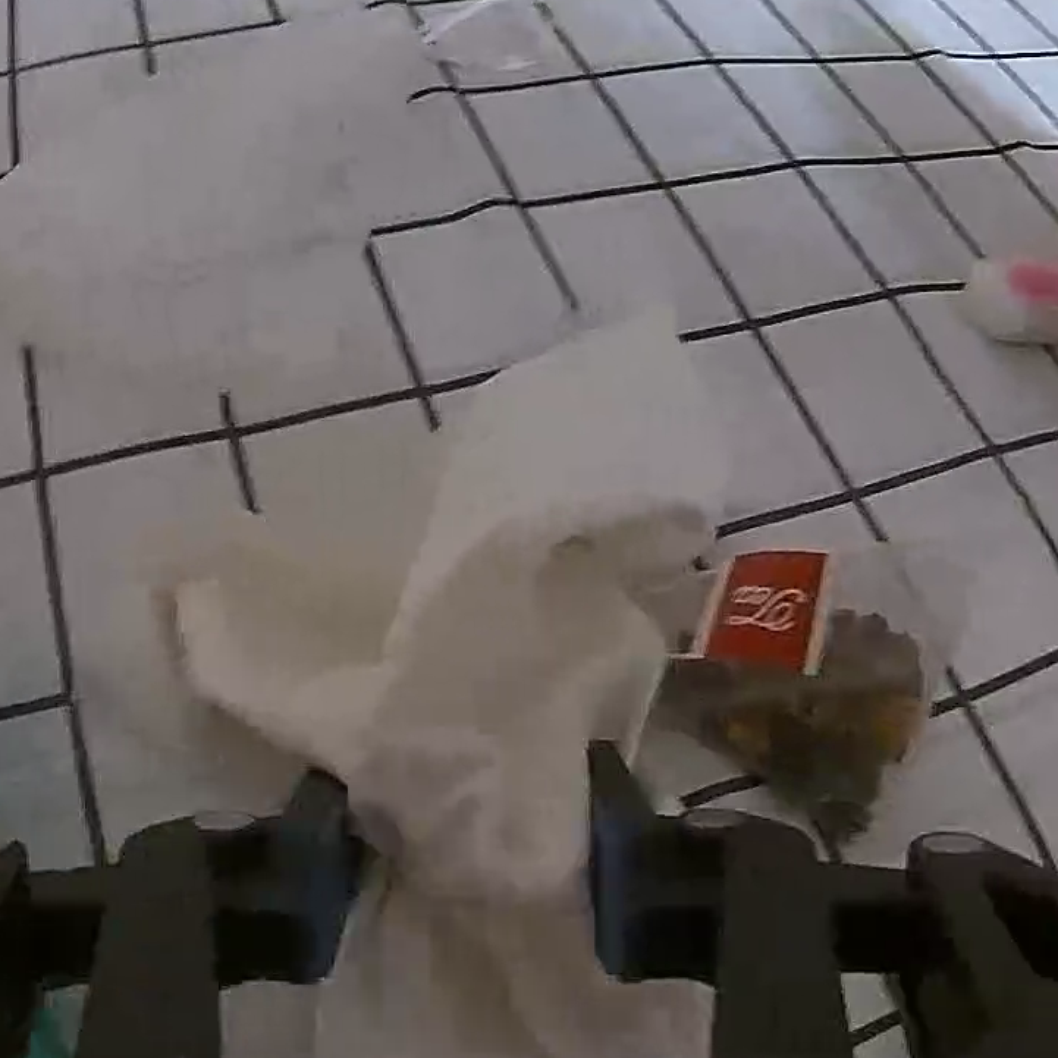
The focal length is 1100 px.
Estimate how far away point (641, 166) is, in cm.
26.3
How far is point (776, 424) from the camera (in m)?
0.22
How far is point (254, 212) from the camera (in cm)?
24.4
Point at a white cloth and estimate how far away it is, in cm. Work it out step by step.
Position in the image: (440, 639)
Opposite edges: (200, 694), (652, 694)
Span in the image = 652 − 200 = 452 px
Actual span ≈ 6.7 cm
Depth = focal length × actual span / span in the image = 1100 × 6.7 / 452 = 16.3 cm
